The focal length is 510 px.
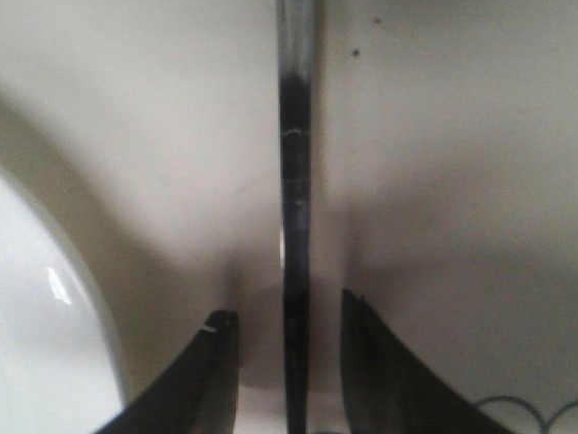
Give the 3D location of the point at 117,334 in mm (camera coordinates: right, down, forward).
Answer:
(-43, 30, 129)

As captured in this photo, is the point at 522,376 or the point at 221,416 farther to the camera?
the point at 522,376

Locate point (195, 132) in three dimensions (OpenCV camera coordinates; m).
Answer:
(-0.023, -0.020, 0.122)

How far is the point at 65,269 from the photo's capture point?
121mm

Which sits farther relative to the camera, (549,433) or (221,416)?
(549,433)

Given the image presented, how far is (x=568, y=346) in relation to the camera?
0.413 ft

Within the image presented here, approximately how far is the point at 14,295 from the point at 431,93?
11.3cm

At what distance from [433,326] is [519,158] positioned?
0.045 meters

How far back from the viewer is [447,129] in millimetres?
119

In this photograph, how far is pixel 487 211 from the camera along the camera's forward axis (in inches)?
4.79

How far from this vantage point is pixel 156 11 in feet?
0.388

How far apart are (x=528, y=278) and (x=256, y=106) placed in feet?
0.253

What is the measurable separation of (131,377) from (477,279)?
91 mm

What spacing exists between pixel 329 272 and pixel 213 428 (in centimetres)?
5.2

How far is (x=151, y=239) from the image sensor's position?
0.418 ft

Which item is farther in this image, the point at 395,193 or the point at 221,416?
the point at 395,193

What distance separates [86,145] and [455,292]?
0.097 meters

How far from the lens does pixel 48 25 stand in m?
0.120

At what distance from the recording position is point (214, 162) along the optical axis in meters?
0.123

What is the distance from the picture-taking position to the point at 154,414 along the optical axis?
74 mm

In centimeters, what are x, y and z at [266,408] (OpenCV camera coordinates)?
(-0.6, 5.0, 13.3)
